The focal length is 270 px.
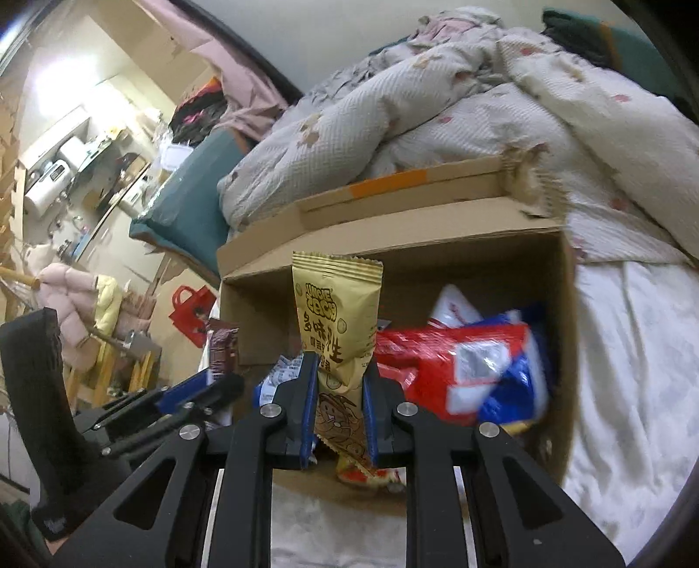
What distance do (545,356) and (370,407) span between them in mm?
146

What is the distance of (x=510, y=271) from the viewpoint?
20.0cm

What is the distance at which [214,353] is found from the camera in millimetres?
166

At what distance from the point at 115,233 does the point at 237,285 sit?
260.3cm

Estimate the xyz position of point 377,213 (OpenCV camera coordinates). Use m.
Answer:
(0.049, -0.100, 0.333)

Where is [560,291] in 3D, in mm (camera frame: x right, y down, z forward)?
(142, 1, 129)

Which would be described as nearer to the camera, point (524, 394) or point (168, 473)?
point (168, 473)

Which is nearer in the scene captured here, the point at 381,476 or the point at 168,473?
the point at 168,473

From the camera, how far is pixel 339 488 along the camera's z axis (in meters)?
0.17

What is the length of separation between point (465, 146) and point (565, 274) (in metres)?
0.30

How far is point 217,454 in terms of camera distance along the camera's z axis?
0.202 feet

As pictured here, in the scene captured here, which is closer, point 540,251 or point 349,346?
point 349,346

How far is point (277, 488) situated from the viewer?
0.824 feet

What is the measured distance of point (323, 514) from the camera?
0.22m

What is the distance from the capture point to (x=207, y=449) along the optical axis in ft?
0.21

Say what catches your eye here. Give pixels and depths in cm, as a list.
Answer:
- tan peanut packet (337,323): 9.7 cm
- red bag (420,349): 14.8 cm
- blue bag (511,380): 14.5 cm

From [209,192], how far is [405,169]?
46.8 centimetres

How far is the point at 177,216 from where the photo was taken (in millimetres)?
481
